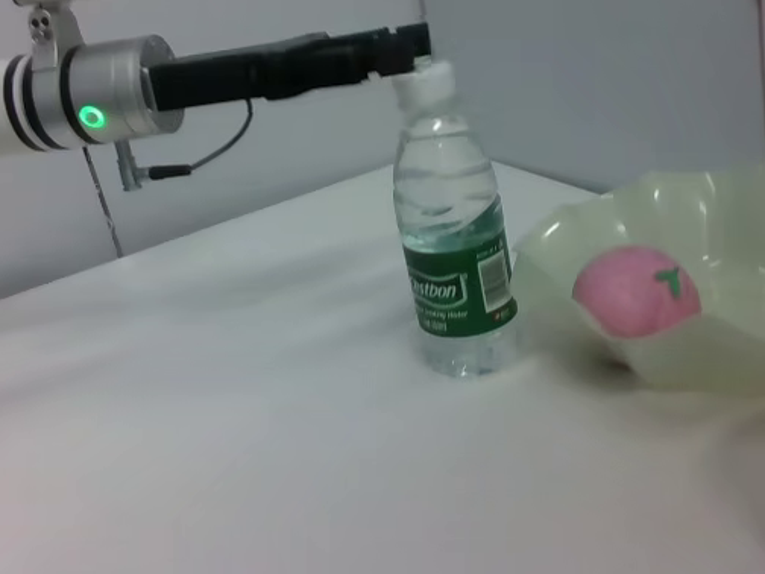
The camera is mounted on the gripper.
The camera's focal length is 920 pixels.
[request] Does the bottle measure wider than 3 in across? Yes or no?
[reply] no
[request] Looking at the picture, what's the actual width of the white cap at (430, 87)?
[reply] 0.9 in
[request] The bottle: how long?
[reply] 7.2 in
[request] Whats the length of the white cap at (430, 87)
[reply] 1.3 in
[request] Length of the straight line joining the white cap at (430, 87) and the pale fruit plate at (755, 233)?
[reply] 9.5 in
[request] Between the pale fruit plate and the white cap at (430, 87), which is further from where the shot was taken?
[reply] the pale fruit plate
